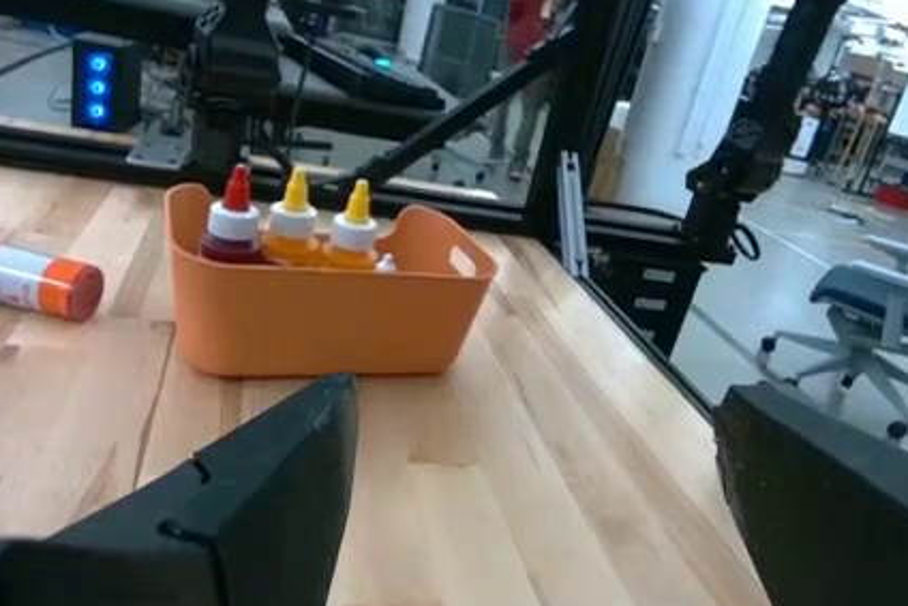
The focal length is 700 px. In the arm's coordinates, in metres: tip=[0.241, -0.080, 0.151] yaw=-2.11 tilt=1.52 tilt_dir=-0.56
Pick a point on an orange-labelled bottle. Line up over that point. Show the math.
Orange-labelled bottle: pixel (3, 275)
Going straight down, the gripper lands: below the image
Error right in the image ~ -0.275 m
Error up in the image ~ 0.303 m
Image right, in the arm's axes = (cos(yaw), sin(yaw)) = (cos(-2.11), sin(-2.11)) = (-0.513, -0.858)
Image up, in the arm's axes = (-sin(yaw), cos(yaw)) = (0.858, -0.513)
Move = error right * image right + error up * image up = -0.275 * (-0.513, -0.858) + 0.303 * (0.858, -0.513) = (0.401, 0.081) m
New position = tip + move = (0.241, -0.080) + (0.401, 0.081) = (0.642, 0.001) m
Length of the move = sqrt(0.401**2 + 0.081**2) = 0.409 m
Lined up before the move (within 0.02 m)? 0.409 >= 0.02, so no
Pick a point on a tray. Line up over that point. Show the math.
Tray: pixel (326, 300)
Going straight down, the gripper lands: below the image
Error right in the image ~ -0.075 m
Error up in the image ~ 0.289 m
Image right, in the arm's axes = (cos(yaw), sin(yaw)) = (cos(-2.11), sin(-2.11)) = (-0.513, -0.858)
Image up, in the arm's axes = (-sin(yaw), cos(yaw)) = (0.858, -0.513)
Move = error right * image right + error up * image up = -0.075 * (-0.513, -0.858) + 0.289 * (0.858, -0.513) = (0.286, -0.084) m
New position = tip + move = (0.241, -0.080) + (0.286, -0.084) = (0.527, -0.164) m
Length of the move = sqrt(0.286**2 + (-0.084)**2) = 0.298 m
Lined up before the move (within 0.02 m)? 0.298 >= 0.02, so no
